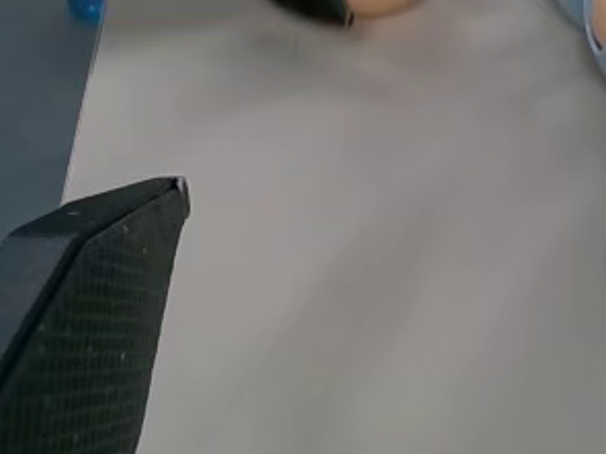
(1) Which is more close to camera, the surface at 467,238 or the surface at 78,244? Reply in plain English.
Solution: Weighing the surface at 467,238 against the surface at 78,244 for camera distance, the nearer is the surface at 78,244.
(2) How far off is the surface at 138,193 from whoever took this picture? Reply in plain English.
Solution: From where the picture was taken, the surface at 138,193 is about 9.8 cm away.
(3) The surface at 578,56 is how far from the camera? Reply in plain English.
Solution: From the viewpoint of this photo, the surface at 578,56 is 28.3 cm away.
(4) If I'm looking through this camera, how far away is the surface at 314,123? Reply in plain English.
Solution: Along the camera's viewing axis, the surface at 314,123 is 25.6 cm out.
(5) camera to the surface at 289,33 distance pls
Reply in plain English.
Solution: The scene depth at the surface at 289,33 is 29.1 cm.
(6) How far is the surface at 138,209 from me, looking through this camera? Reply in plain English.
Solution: The distance between the lens and the surface at 138,209 is 9.2 cm.
